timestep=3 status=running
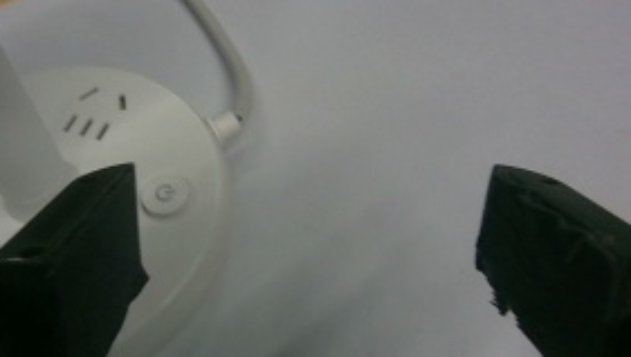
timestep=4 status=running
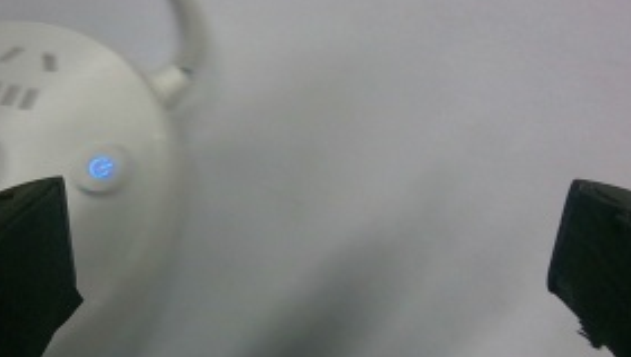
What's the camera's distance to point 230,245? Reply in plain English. It's 16.0 cm away.
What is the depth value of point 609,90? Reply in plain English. It's roughly 19.8 cm from the lens.
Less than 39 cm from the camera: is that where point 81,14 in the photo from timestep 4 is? Yes
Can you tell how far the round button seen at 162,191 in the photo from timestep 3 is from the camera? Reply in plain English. I'd say 15.3 cm.
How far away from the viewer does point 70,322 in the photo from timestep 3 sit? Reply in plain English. Its depth is about 6.7 cm.
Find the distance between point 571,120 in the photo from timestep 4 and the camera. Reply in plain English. Its depth is about 19.1 cm.
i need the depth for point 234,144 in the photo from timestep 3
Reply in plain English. About 20.3 cm from the camera.
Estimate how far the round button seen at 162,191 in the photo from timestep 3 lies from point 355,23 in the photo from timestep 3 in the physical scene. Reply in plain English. approx 14.5 cm
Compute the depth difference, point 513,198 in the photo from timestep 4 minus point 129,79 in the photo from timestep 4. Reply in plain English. Depth difference is 2.6 cm.
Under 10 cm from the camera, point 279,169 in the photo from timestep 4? No
